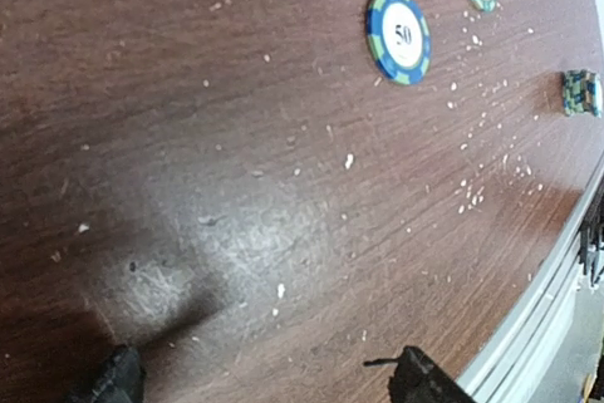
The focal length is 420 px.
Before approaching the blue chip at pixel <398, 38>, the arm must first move 5 cm to the right and 6 cm up.
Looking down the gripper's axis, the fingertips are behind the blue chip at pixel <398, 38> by 10 cm.
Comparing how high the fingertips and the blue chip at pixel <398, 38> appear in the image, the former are lower.
